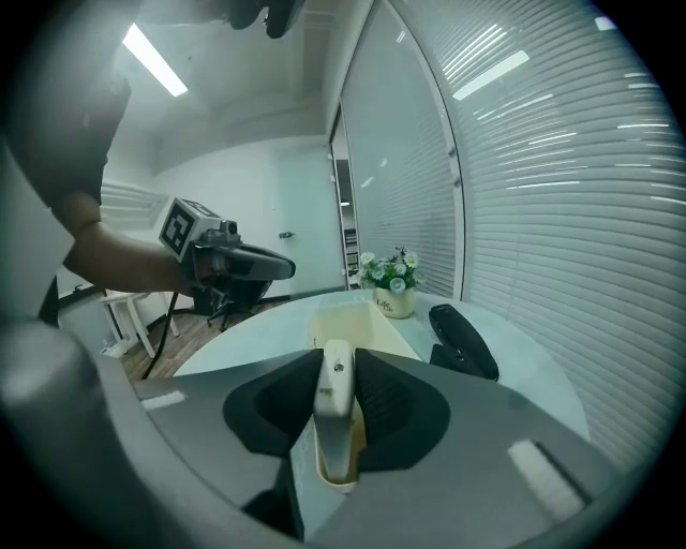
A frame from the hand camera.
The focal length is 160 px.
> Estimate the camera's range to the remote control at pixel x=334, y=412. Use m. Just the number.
0.070
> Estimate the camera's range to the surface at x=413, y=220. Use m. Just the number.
0.686
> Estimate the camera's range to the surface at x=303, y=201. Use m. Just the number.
2.145
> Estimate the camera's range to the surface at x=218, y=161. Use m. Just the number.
1.793
